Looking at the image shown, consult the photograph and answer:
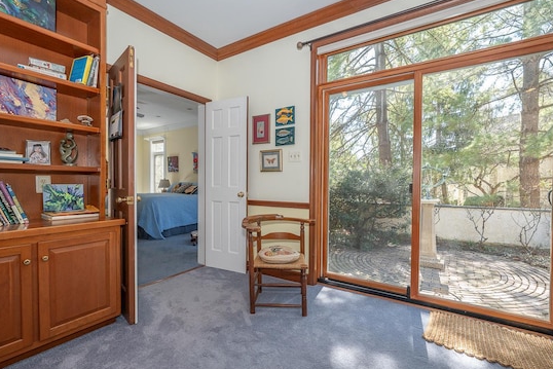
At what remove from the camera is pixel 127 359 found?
1566 mm

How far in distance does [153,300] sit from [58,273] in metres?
0.93

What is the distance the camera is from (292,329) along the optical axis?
76.8 inches

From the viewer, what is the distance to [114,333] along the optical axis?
1.83 meters

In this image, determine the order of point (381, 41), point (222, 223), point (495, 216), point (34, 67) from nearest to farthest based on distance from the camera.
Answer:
point (34, 67), point (495, 216), point (381, 41), point (222, 223)

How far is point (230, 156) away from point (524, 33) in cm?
269

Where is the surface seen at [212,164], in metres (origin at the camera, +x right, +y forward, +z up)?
(-0.79, 3.31, 0.24)

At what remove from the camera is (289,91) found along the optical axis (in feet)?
9.82

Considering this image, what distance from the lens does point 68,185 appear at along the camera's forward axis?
2.02 metres

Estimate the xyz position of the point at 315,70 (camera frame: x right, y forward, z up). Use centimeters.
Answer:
(39, 281, 116)

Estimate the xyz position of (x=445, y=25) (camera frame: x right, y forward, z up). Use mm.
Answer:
(1373, 2286, 1294)

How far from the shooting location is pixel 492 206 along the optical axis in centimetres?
217

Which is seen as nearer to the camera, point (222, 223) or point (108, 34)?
point (108, 34)

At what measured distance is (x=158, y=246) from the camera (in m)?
4.25

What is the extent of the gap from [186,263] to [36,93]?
2.35 meters

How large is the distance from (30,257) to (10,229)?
0.62 feet

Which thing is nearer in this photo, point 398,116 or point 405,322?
point 405,322

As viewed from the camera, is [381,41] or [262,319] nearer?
[262,319]

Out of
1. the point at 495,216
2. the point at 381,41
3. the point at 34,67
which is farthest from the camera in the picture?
the point at 381,41

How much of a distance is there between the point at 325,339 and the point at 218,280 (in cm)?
144

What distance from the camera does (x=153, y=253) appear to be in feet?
12.6

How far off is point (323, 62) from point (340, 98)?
41 centimetres

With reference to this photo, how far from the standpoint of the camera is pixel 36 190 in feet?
6.22
